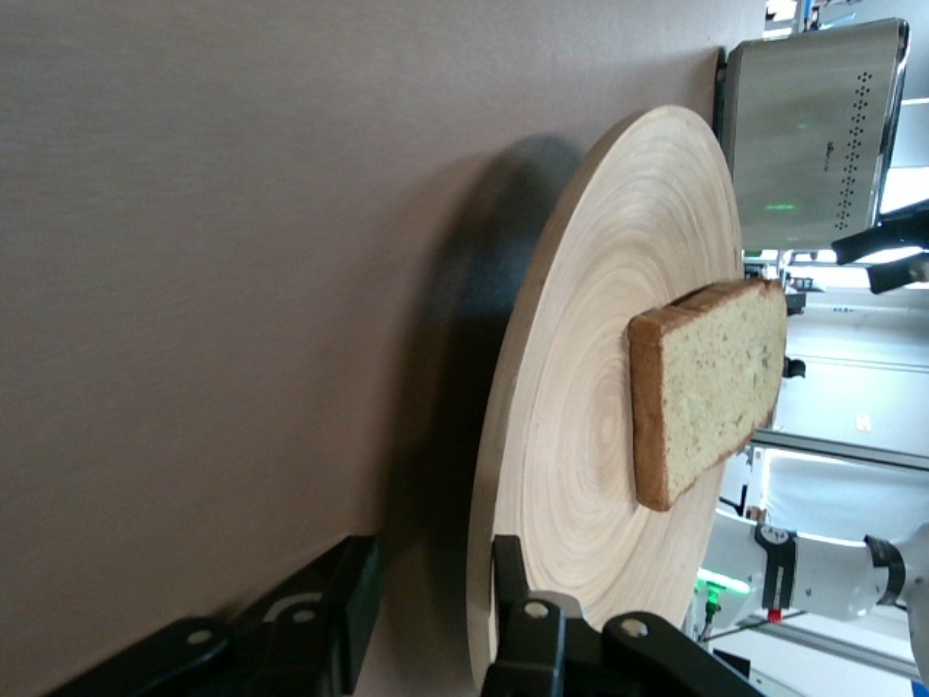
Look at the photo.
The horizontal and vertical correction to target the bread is 0.149m right and 0.049m up.
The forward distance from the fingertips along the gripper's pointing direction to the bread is 0.172m.
